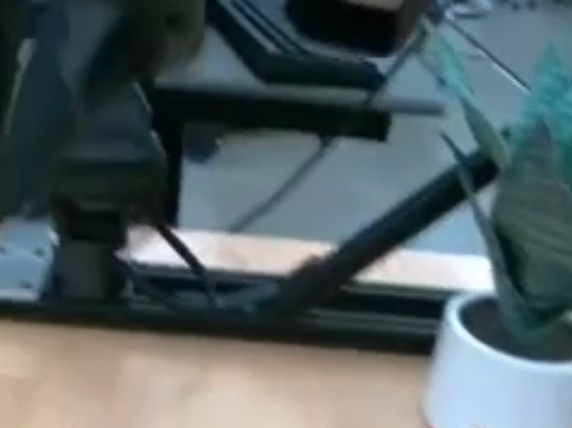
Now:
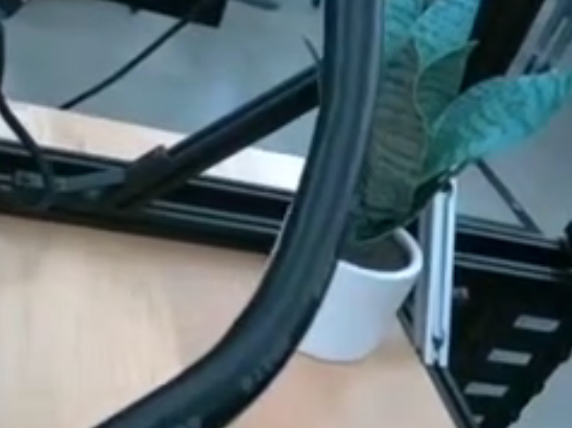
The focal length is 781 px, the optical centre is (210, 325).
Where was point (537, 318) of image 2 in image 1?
out of view
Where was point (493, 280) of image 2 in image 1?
out of view
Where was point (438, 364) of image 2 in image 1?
out of view
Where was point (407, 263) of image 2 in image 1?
out of view
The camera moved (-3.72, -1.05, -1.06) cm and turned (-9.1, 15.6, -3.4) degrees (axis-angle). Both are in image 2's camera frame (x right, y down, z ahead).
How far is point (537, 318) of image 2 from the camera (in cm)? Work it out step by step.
Same point in image 1: out of view, so can't triangulate
Depth ~ 69.9 cm
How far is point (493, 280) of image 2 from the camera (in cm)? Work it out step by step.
Same point in image 1: out of view, so can't triangulate
Depth ~ 66.8 cm
